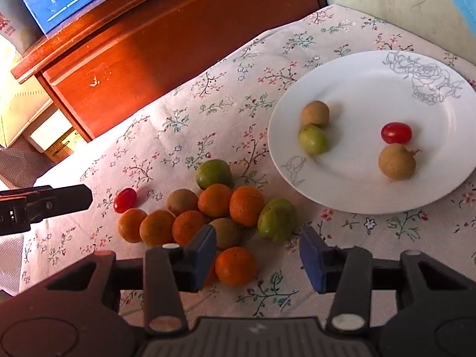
Question: Scanning the photo bottom row first and moving up, which gets encountered later, the small red tomato at pixel (396, 132) or the orange at pixel (247, 202)?
Answer: the small red tomato

Question: To have a horizontal scan of the image reach the small red tomato at pixel (396, 132) only after the orange at pixel (247, 202), should it begin at the right or left edge?
Answer: left

Question: In a smallest-to-largest lineup, would putting the orange at pixel (247, 202) before the plate at pixel (368, 91) be a mistake?
Answer: no

Question: Which would you need a bigger bag to carry, the orange at pixel (247, 202) or the plate at pixel (368, 91)?
Answer: the plate

Question: Which way could the small red tomato at pixel (396, 132) slide in the image and risk hitting the orange at pixel (247, 202), left or right?
Answer: left

